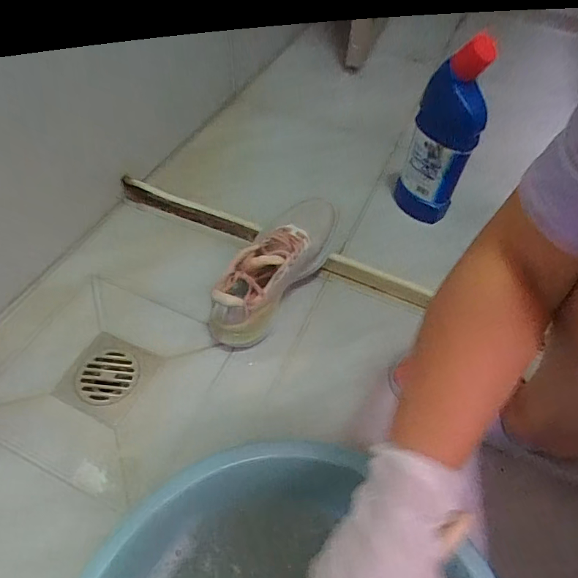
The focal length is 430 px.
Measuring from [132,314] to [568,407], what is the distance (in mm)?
571

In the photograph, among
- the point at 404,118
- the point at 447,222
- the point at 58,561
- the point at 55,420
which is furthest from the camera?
the point at 404,118

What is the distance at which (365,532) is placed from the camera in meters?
0.257

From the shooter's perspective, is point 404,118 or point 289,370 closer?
point 289,370

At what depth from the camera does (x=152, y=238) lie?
70.3cm

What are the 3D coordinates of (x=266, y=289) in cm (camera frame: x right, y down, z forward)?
(-2.8, 0.0, 54.2)

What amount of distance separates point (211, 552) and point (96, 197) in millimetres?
530

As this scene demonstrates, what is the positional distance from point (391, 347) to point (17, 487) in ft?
1.578

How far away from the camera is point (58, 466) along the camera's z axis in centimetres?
49.4

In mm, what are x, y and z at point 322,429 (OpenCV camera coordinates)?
(41, 174, 534)

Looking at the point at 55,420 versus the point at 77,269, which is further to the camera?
the point at 77,269

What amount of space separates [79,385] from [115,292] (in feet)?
0.498

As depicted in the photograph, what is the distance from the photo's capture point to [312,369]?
0.584 metres

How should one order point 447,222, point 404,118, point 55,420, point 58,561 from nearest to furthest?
point 58,561 < point 55,420 < point 447,222 < point 404,118

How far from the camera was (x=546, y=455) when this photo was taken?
497mm

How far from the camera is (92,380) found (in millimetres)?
552

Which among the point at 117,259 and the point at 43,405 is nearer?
the point at 43,405

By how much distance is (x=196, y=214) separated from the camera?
721 mm

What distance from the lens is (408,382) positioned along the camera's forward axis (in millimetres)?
303

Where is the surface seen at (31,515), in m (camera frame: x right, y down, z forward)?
(-0.282, 0.248, 0.470)

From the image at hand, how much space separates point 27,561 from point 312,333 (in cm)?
41.4

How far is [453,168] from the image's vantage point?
0.681 m

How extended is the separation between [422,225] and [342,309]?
0.243 m
